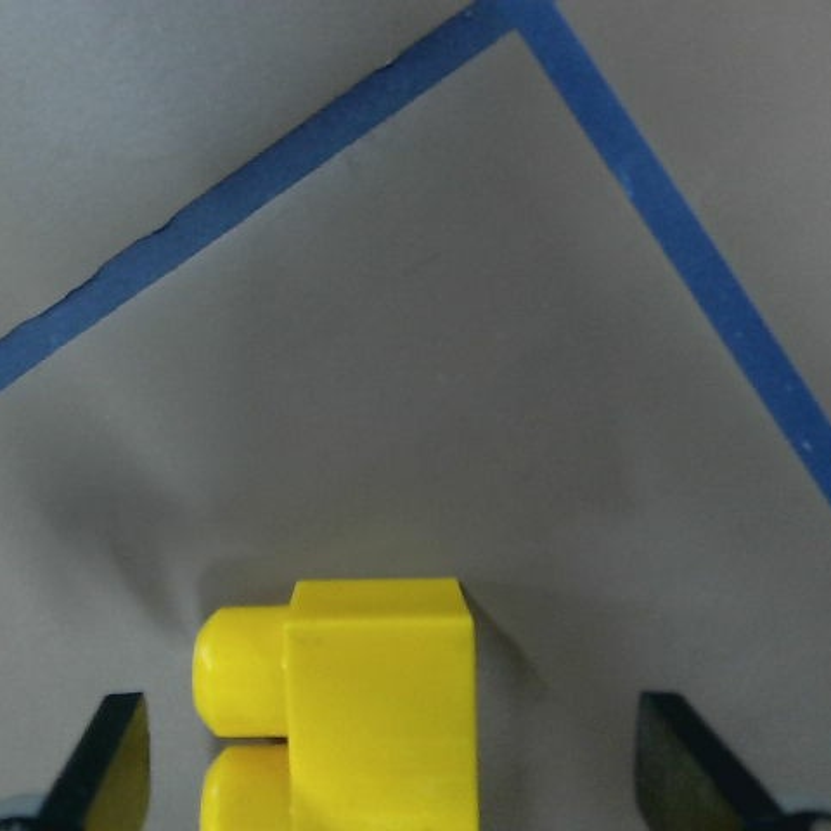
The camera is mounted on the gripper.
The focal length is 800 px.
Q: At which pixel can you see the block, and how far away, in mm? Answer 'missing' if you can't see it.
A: column 357, row 695, 158mm
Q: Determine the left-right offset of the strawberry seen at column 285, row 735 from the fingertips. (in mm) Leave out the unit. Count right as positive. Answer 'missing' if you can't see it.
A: missing
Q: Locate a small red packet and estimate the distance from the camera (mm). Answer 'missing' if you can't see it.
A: missing
